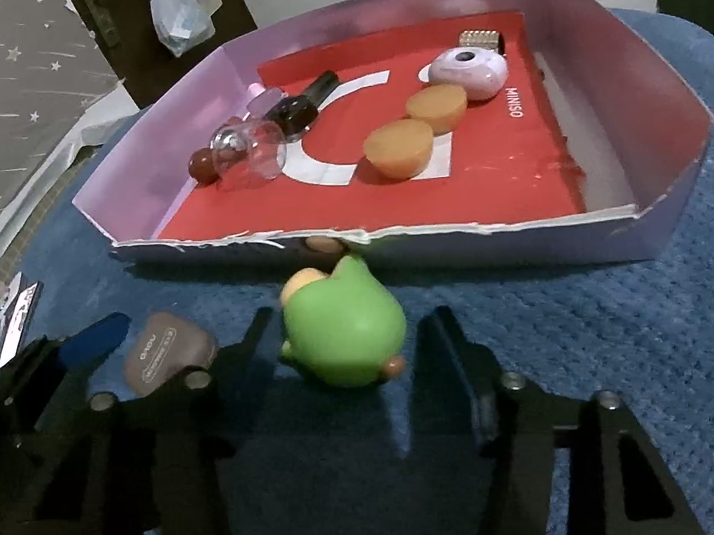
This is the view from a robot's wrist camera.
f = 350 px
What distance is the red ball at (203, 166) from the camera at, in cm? The range from the camera to the red ball at (203, 166) is 23.8 cm.
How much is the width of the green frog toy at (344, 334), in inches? The green frog toy at (344, 334) measures 1.6 in across.
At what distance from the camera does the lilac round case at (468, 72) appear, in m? Relative to the camera, the lilac round case at (468, 72) sits at a depth of 0.189 m.
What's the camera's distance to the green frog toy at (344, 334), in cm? The green frog toy at (344, 334) sits 10.3 cm from the camera.
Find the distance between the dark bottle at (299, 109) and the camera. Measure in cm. The dark bottle at (299, 109) appears at a camera distance of 23.9 cm.
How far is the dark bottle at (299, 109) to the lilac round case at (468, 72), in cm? The straight-line distance between the dark bottle at (299, 109) and the lilac round case at (468, 72) is 12.1 cm.
